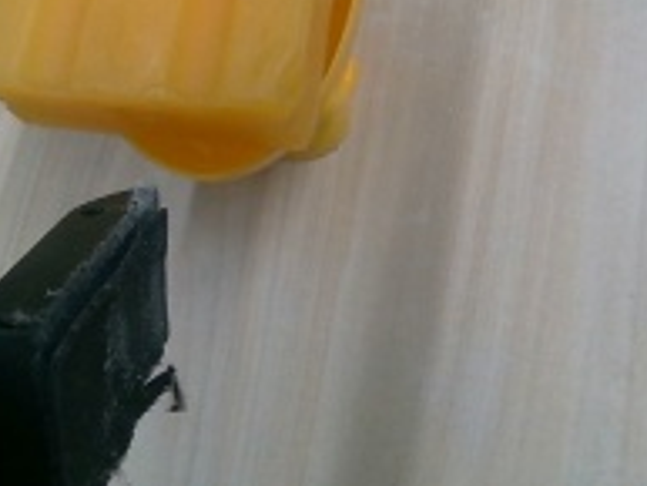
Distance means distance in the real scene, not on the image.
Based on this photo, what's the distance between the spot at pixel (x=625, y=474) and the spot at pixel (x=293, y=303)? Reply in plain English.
In the real scene, the spot at pixel (x=625, y=474) and the spot at pixel (x=293, y=303) are separated by 10.1 cm, point to point.

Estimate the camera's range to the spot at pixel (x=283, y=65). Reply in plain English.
The camera's distance to the spot at pixel (x=283, y=65) comes out to 13.7 cm.

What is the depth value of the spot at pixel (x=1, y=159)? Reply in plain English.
The scene depth at the spot at pixel (x=1, y=159) is 23.7 cm.

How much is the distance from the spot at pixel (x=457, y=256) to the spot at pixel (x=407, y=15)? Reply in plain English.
A string stretched from the spot at pixel (x=457, y=256) to the spot at pixel (x=407, y=15) would measure 7.8 cm.

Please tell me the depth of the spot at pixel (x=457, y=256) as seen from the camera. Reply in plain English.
From where the picture was taken, the spot at pixel (x=457, y=256) is about 20.9 cm away.

